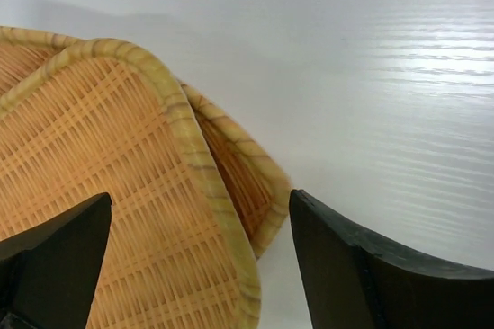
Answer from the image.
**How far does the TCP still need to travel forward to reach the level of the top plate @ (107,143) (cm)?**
5.1 cm in the pointing direction.

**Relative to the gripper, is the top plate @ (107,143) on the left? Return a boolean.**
True

